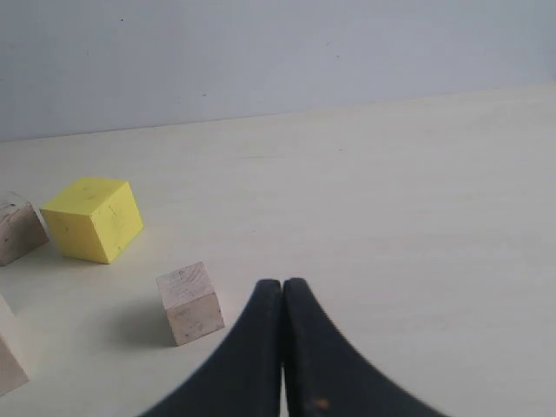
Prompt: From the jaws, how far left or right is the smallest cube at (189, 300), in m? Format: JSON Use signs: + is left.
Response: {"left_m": 0.063}

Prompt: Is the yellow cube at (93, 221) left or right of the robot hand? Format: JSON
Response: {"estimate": "left"}

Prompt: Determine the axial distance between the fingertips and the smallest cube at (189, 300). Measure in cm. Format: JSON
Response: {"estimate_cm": 16.8}

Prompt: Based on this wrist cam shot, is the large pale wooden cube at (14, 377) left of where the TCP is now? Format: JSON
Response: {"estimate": true}

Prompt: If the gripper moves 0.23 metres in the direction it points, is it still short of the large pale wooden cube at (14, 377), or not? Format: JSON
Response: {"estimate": false}

